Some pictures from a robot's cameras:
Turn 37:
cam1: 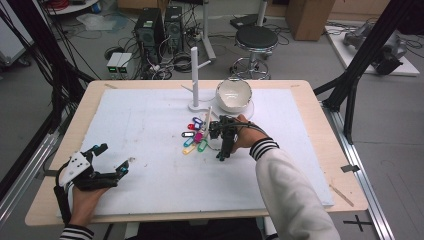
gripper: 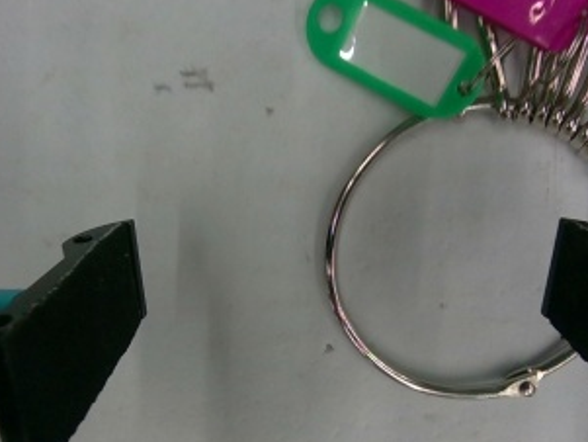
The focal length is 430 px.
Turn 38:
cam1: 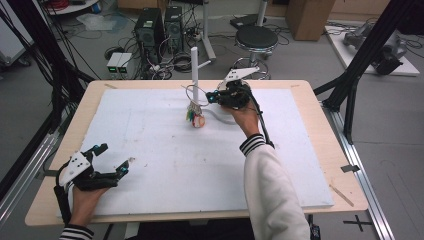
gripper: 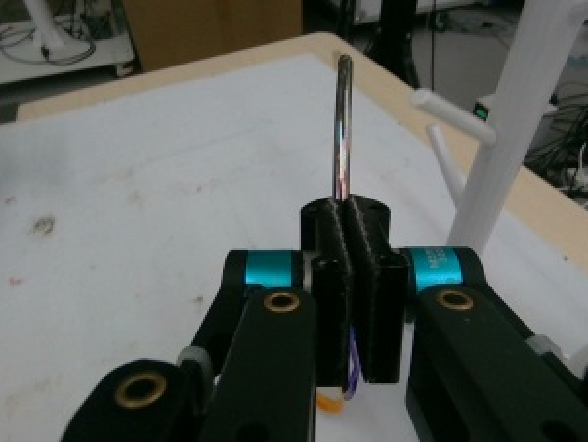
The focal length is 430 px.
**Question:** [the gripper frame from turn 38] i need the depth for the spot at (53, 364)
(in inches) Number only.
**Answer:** 10.0

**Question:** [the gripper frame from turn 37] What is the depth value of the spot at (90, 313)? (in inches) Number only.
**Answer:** 2.8

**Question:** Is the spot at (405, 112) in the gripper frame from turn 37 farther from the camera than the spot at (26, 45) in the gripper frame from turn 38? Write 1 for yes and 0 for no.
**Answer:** 0

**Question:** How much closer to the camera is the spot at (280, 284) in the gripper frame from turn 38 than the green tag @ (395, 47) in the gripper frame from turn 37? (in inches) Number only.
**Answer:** 0.8

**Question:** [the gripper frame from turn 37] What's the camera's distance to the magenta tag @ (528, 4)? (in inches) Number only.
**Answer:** 4.1

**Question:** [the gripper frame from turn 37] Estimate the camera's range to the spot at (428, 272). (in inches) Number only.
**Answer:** 4.9

